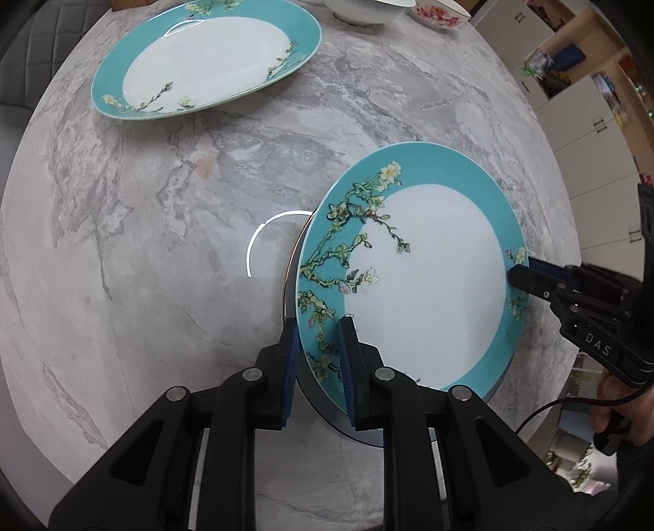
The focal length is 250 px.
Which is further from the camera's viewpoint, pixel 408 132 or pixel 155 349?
pixel 408 132

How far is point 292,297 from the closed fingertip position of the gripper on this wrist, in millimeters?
22

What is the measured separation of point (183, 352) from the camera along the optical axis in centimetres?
13.2

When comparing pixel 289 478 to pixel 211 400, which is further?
pixel 289 478

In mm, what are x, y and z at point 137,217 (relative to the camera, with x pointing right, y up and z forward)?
(-122, 30, 135)

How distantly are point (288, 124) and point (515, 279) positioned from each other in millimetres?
211

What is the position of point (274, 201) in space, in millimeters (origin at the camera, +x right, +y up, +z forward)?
(-29, 38, 155)

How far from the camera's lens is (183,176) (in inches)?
5.72

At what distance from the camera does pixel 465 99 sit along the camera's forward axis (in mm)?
216

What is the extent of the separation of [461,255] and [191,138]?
21.0 centimetres

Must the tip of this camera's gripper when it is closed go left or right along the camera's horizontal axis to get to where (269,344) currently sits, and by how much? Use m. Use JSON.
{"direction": "left", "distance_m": 0.030}

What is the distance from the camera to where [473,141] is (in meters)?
0.204

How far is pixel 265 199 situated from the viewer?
15.4 centimetres

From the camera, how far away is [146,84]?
0.476 feet

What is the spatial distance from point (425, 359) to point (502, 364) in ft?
0.259

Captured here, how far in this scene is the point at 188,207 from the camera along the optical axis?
0.144m

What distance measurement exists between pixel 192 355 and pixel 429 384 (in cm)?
15.7

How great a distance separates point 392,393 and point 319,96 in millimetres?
206

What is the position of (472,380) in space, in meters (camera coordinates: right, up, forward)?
(0.118, -0.091, 0.153)

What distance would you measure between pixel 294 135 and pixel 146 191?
0.112 metres

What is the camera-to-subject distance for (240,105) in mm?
160

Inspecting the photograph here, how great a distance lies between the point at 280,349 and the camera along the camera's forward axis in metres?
0.092

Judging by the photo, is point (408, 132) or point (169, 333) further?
point (408, 132)

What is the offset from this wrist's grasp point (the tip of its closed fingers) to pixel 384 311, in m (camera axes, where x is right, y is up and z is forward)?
(0.039, 0.006, 0.013)

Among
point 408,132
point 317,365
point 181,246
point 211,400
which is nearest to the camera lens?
point 211,400

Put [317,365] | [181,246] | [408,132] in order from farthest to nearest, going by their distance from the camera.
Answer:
1. [408,132]
2. [181,246]
3. [317,365]

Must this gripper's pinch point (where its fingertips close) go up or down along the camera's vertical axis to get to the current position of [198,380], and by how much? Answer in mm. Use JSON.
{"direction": "down", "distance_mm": 38}
